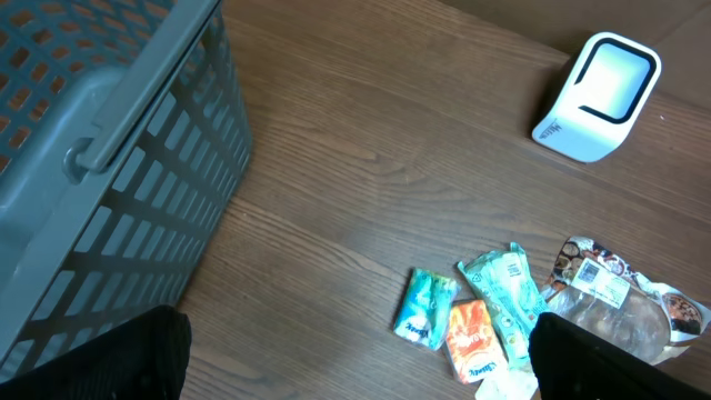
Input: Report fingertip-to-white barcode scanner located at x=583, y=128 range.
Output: 42.7 centimeters.
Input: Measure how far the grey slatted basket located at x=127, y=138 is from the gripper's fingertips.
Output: 13.8 centimeters.
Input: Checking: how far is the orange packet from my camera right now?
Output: 37.2 centimeters.
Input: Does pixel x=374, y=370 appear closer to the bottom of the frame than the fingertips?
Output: Yes.
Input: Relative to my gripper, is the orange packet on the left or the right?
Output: Right.
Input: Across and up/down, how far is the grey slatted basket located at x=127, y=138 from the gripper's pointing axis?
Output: 10.3 centimeters to the left, 2.6 centimeters up.
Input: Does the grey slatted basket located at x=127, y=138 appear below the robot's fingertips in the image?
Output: No.
